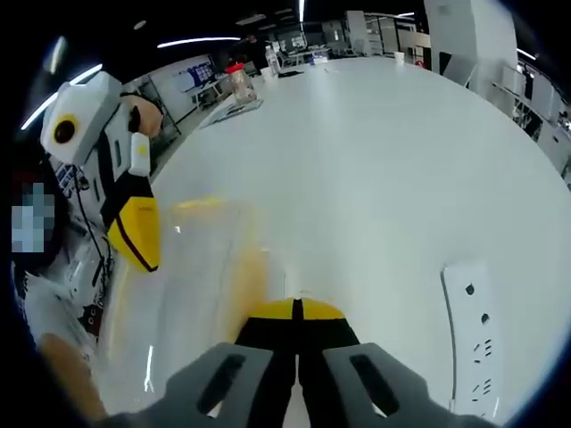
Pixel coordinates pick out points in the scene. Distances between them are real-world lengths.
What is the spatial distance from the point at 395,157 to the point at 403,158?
0.012 meters

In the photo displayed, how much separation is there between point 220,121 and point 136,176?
1.902 feet

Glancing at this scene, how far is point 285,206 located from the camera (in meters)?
0.230

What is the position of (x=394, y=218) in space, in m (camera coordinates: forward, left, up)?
(0.180, -0.106, 0.000)

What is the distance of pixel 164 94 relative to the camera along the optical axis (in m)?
3.313

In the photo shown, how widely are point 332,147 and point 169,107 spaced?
564.7cm

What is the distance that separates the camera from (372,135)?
281 millimetres

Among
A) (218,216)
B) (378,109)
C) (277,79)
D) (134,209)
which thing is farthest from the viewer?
(277,79)

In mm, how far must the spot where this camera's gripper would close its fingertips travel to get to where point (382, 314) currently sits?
65

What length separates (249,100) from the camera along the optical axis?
55.2 centimetres

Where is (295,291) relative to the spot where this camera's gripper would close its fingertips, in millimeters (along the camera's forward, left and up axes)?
(34, 10, -11)

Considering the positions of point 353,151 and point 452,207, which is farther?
point 353,151

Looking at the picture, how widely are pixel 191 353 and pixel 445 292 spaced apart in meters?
0.254

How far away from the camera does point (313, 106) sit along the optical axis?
1.374 feet

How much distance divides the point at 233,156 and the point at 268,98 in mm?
395

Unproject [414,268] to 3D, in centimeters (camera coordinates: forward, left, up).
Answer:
(14.2, -10.9, -4.7)

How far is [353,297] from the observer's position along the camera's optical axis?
0.474 feet

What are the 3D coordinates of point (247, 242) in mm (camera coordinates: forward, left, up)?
(210, 54, -29)

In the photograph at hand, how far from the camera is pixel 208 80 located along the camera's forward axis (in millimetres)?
4166

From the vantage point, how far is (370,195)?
0.206 meters

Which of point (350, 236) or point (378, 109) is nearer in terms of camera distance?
point (350, 236)

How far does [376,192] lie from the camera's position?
0.679 feet

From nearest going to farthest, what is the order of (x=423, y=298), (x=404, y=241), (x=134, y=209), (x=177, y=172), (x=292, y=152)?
(x=134, y=209), (x=423, y=298), (x=404, y=241), (x=292, y=152), (x=177, y=172)

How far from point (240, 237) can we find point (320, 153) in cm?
17.3

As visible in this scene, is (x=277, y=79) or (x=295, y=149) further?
(x=277, y=79)

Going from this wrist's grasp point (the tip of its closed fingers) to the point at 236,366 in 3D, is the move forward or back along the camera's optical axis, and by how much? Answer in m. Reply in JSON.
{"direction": "back", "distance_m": 0.083}

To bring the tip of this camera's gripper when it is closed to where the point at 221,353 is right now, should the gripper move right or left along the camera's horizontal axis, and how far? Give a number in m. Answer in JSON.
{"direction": "left", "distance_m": 0.037}
